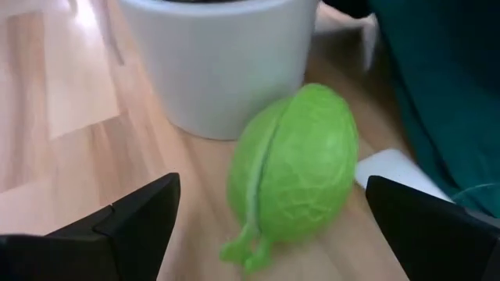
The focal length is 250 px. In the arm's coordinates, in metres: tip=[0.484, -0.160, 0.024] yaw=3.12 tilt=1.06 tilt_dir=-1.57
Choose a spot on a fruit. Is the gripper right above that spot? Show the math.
Fruit: pixel (293, 176)
Going straight down, the gripper lands at: (272, 185)
Error right in the picture ≈ 0.005 m
Error up in the picture ≈ -0.008 m, after correcting for the viewing angle (in raw pixels, the point is above the landing spot)
Picture right, in the arm's axes = (cos(yaw), sin(yaw)) = (cos(3.12), sin(3.12)) = (-1.000, 0.022)
Picture up, in the arm's axes = (-sin(yaw), cos(yaw)) = (-0.022, -1.000)
Move = error right × picture right + error up × picture up = 0.005 × (-1.000, 0.022) + (-0.008) × (-0.022, -1.000) = (-0.005, 0.008) m
New position = tip + move = (0.484, -0.160) + (-0.005, 0.008) = (0.479, -0.152) m
Length of the move = √((-0.005)² + 0.008²) = 0.009 m
Lined up (within 0.02 m)? 0.009 < 0.02, so yes
